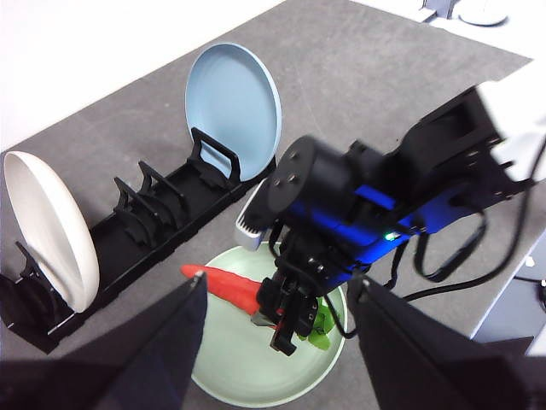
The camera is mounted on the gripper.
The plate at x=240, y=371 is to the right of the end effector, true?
no
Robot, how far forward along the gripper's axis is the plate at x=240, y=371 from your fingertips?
9 inches
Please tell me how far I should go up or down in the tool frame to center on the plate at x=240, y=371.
down: 10 inches
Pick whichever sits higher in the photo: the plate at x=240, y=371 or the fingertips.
the fingertips
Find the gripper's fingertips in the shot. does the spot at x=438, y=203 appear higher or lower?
higher
